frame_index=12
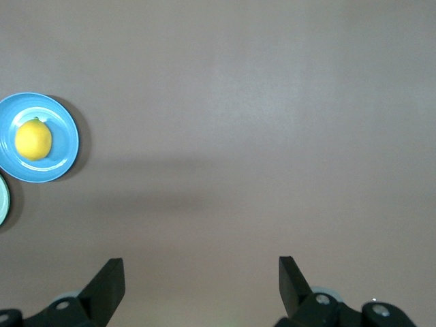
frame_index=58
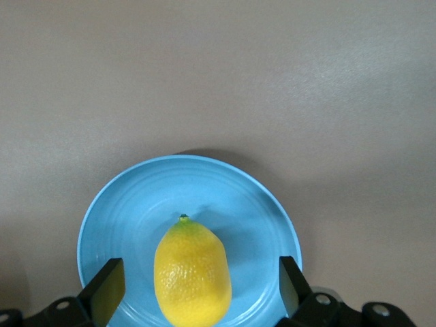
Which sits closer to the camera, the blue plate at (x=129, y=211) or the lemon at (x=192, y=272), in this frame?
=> lemon
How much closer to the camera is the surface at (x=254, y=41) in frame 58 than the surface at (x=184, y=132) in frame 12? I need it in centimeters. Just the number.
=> 37.7
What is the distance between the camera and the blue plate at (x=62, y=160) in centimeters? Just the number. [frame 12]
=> 59.3
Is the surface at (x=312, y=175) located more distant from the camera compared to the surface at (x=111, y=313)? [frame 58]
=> Yes
